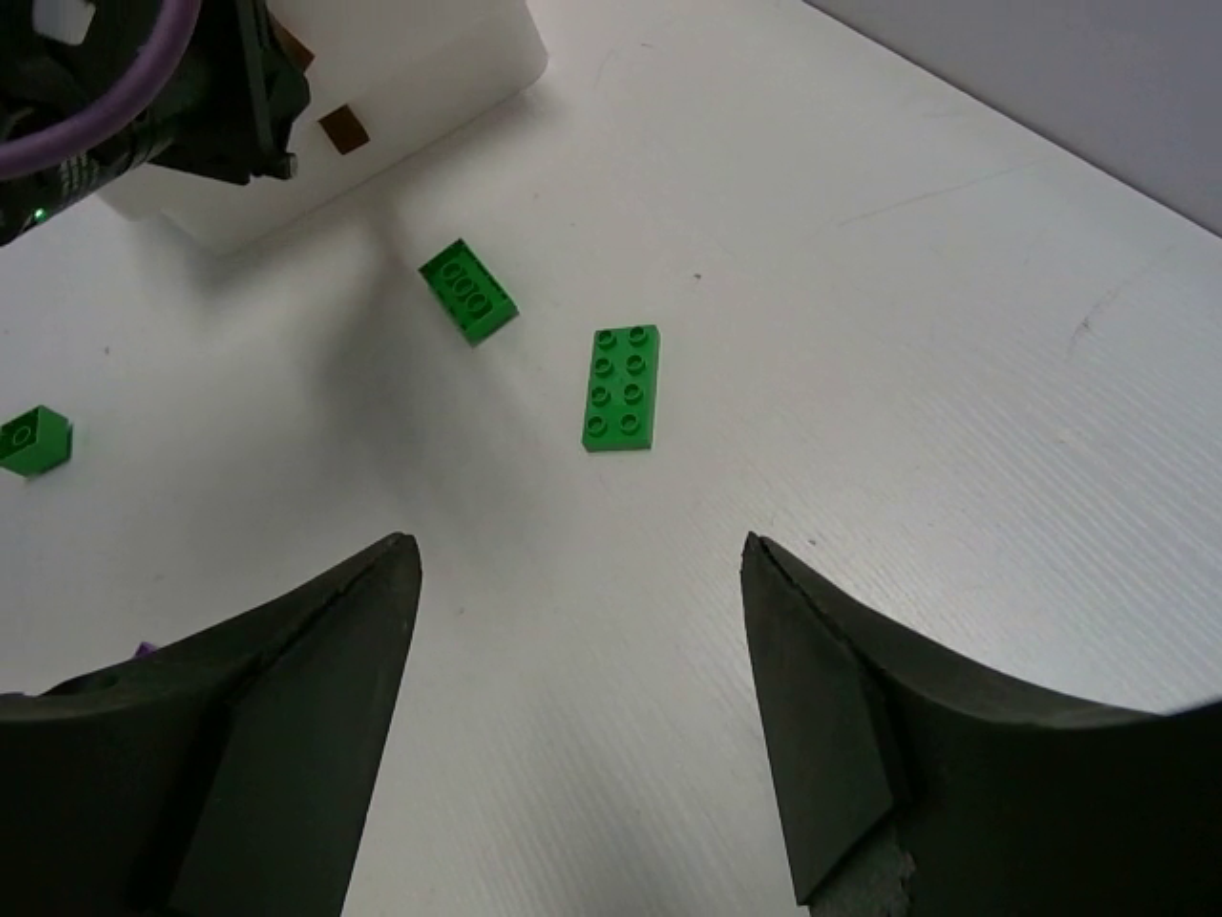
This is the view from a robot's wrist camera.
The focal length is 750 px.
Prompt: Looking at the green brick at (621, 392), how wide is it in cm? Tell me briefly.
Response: Around 3.2 centimetres, I'd say.

